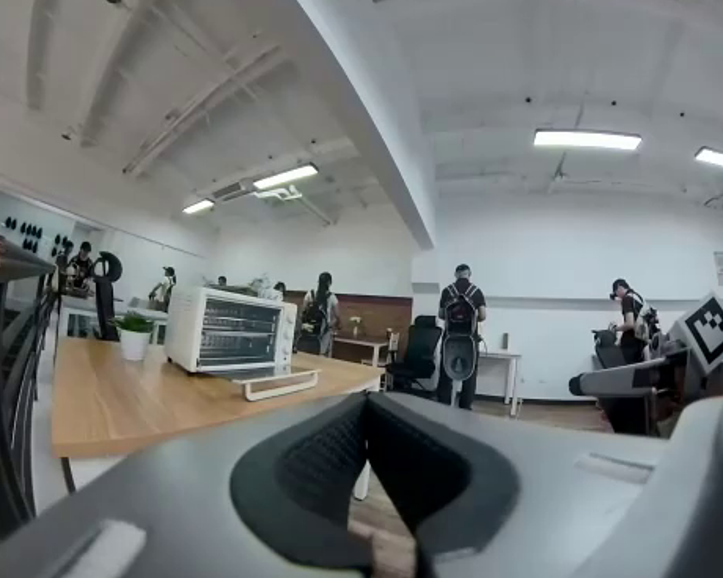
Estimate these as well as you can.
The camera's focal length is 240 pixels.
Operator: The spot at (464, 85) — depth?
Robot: Roughly 1.97 m.
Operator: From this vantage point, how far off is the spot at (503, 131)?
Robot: Roughly 2.29 m.
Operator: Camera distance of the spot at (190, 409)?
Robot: Roughly 0.42 m.
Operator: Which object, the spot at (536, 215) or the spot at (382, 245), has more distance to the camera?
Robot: The spot at (382, 245).
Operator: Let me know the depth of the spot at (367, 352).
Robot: Roughly 3.92 m.
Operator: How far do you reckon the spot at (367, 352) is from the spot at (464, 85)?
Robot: Roughly 3.98 m.
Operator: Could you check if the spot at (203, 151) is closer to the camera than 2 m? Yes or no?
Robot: No.
